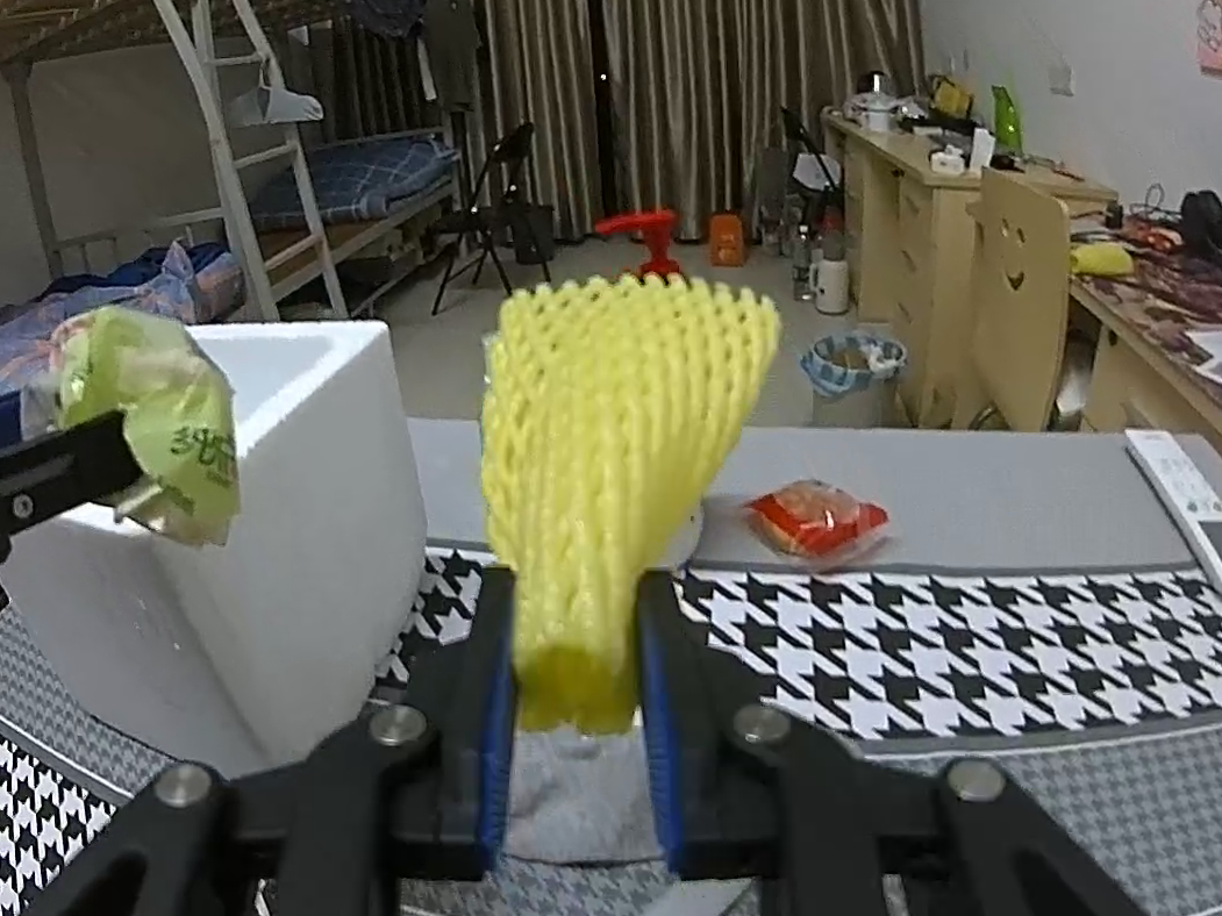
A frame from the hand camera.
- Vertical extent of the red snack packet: 2.7 centimeters
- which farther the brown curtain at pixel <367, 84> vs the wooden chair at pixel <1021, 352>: the brown curtain
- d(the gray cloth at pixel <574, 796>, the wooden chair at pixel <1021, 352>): 107.8 centimeters
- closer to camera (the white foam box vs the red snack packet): the white foam box
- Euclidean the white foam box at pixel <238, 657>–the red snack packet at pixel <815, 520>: 31.1 centimeters
